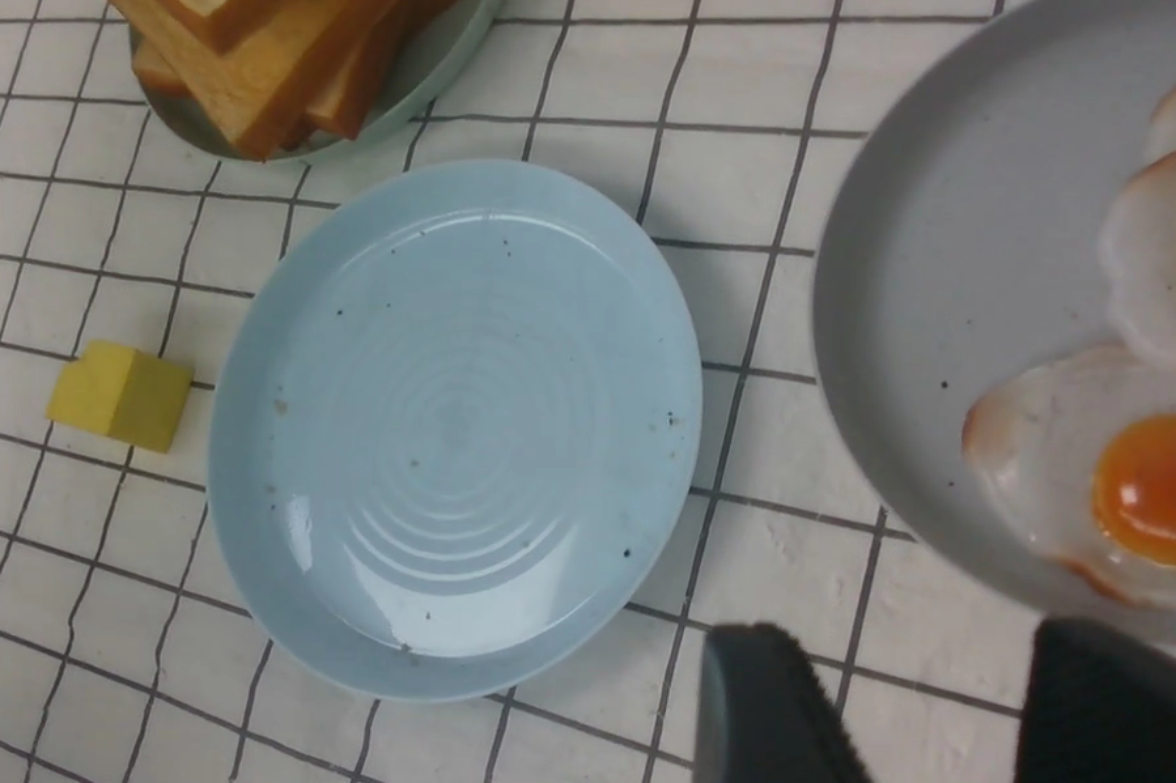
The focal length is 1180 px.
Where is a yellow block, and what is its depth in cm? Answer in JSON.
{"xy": [122, 390], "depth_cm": 45.9}
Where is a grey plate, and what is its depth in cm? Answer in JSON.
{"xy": [959, 298], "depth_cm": 34.3}
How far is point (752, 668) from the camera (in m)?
0.098
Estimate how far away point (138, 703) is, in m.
0.459
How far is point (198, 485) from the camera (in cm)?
47.2
